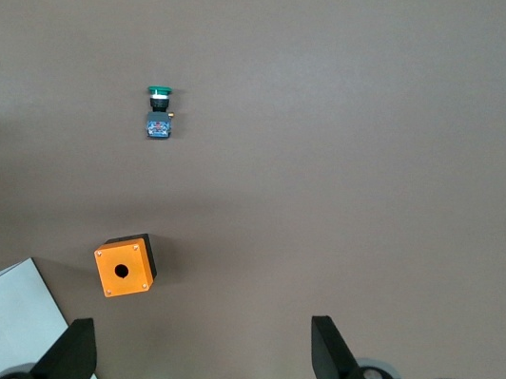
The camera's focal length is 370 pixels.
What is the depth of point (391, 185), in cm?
60.4
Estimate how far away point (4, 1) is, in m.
0.570
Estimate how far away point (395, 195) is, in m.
0.606
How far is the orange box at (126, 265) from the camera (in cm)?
57.5
